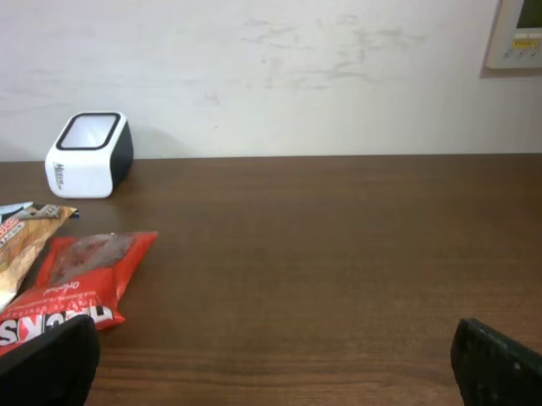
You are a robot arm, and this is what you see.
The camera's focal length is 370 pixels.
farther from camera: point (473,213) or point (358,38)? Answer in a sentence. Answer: Point (358,38) is the farther one.
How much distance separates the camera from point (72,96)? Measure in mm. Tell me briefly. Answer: Looks like 580 mm.
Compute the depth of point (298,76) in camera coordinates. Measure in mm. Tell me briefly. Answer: Around 567 mm.
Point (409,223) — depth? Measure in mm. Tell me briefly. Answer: Looks like 442 mm.
